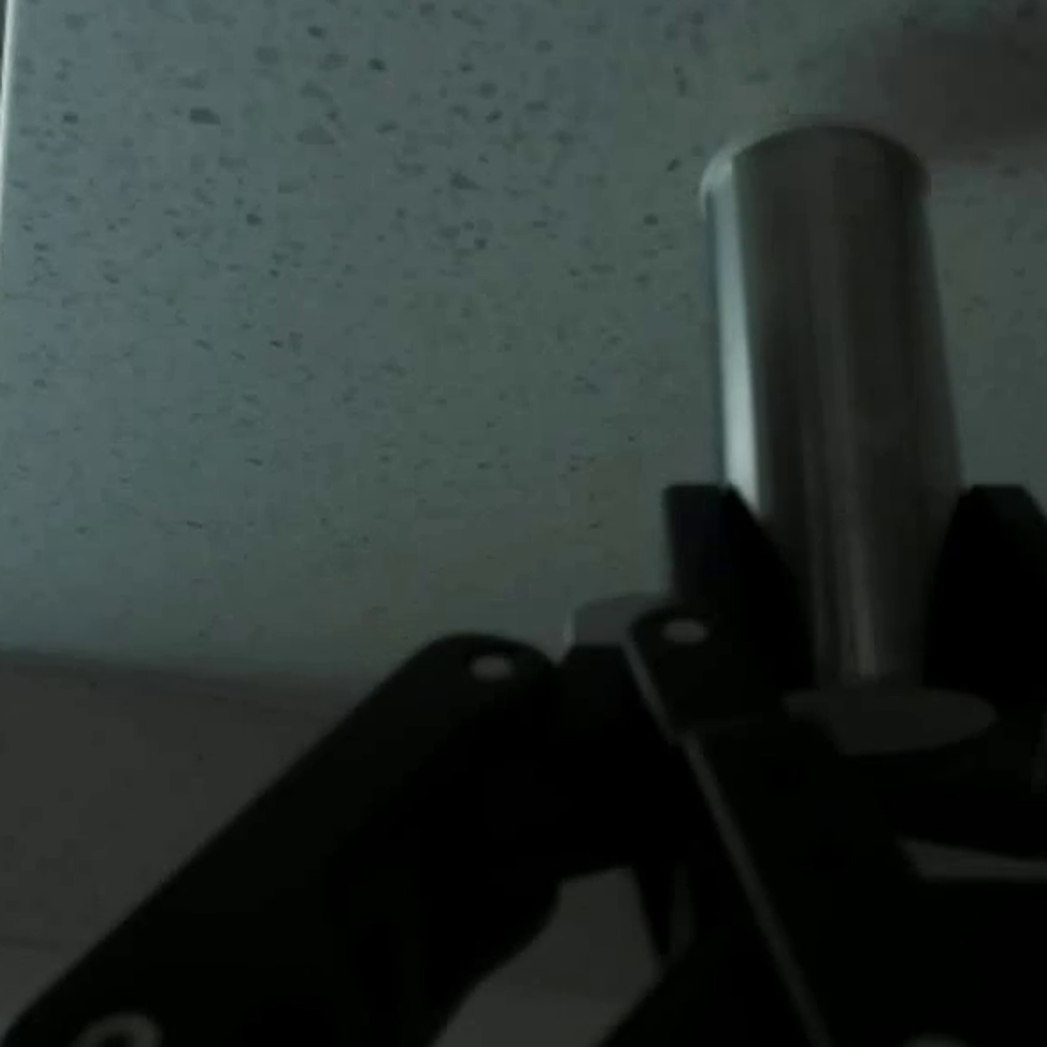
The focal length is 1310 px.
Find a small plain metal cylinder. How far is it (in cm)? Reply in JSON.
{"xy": [830, 335], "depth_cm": 16.8}
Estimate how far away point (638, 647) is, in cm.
12.3
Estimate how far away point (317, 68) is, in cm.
19.6
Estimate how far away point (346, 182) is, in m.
0.221
